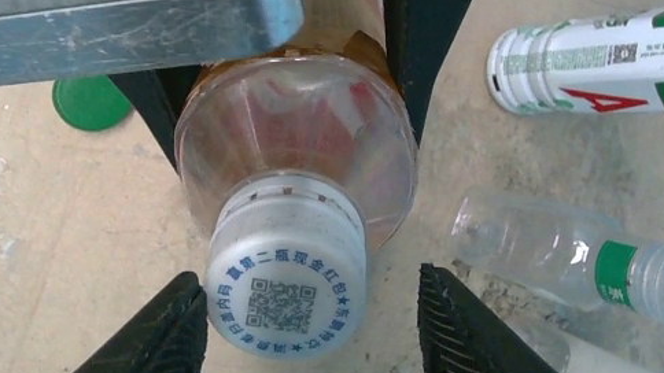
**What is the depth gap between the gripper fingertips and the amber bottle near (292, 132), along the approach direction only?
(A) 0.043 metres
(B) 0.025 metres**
(A) 0.043 metres

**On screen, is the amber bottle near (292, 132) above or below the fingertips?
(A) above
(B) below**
(A) above

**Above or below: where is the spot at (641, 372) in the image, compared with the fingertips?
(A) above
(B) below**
(B) below

